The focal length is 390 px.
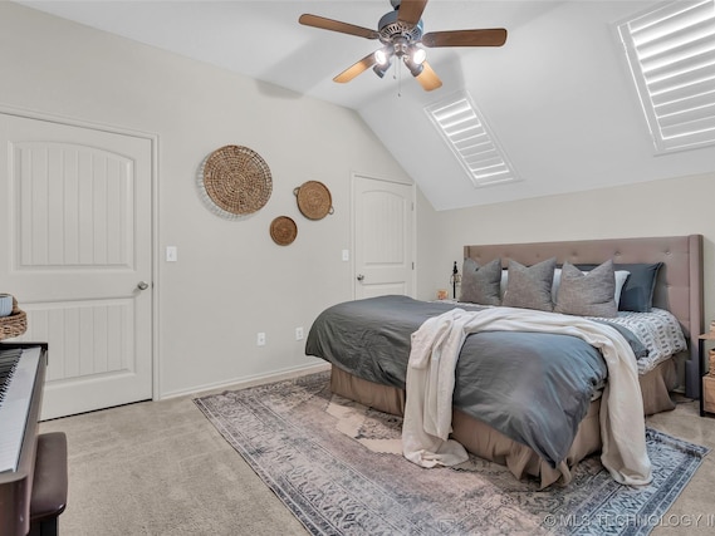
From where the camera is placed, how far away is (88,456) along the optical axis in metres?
2.17

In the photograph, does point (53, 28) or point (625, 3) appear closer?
point (625, 3)

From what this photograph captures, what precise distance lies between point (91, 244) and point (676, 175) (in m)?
4.39

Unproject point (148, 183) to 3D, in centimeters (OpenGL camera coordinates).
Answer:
(-158, 64, -301)

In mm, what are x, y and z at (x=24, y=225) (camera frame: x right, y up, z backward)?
(-2136, 275, -2582)

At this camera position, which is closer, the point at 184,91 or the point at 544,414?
the point at 544,414

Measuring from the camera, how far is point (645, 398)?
2431mm

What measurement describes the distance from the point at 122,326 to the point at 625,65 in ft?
13.1

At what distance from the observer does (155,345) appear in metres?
3.04

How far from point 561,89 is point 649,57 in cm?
57

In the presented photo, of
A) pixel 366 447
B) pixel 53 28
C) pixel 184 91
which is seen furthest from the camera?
pixel 184 91

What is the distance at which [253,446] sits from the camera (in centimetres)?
221

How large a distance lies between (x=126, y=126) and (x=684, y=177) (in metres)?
4.22

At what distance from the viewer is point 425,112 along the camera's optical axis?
3801mm

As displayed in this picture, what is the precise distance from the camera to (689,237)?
9.23ft

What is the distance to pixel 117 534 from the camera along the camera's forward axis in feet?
5.10

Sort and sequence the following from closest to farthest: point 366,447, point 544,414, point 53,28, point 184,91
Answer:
point 544,414
point 366,447
point 53,28
point 184,91

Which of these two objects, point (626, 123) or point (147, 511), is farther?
point (626, 123)

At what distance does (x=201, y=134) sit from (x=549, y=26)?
2713 mm

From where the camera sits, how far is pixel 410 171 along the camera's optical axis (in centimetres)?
462

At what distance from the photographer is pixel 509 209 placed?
13.4ft

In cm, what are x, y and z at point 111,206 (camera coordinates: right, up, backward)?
(-177, 45, -288)

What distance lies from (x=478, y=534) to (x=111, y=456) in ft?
6.32
